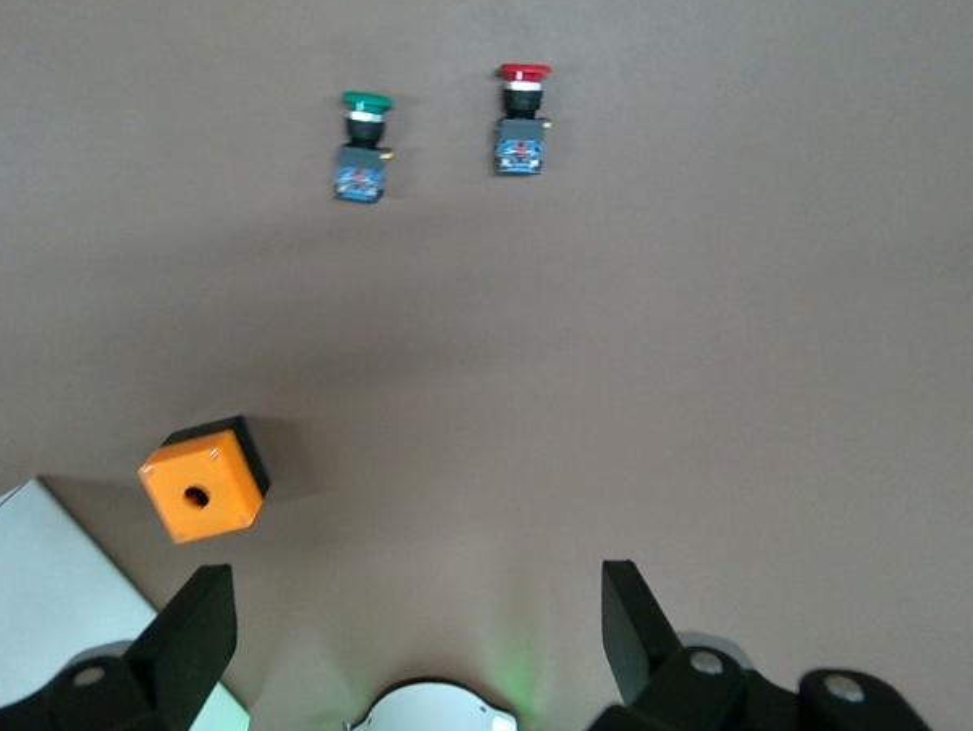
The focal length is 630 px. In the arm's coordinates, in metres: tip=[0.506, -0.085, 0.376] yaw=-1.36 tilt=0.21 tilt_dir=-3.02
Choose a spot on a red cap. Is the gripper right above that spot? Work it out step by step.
Red cap: pixel (518, 71)
Spot straight below the gripper: (449, 271)
Error right in the image ≈ 0.053 m
Error up in the image ≈ 0.153 m
Image right, in the arm's axes = (cos(yaw), sin(yaw)) = (cos(-1.36), sin(-1.36)) = (0.209, -0.978)
Image up, in the arm's axes = (-sin(yaw), cos(yaw)) = (0.978, 0.209)
Move = error right · image right + error up · image up = 0.053 · (0.209, -0.978) + 0.153 · (0.978, 0.209) = (0.161, -0.020) m
Target = tip + move = (0.506, -0.085) + (0.161, -0.020) = (0.667, -0.105) m
Distance to move = √(0.161² + (-0.020)²) = 0.162 m
Lined up (within 0.02 m)? 0.162 ≥ 0.02, so no
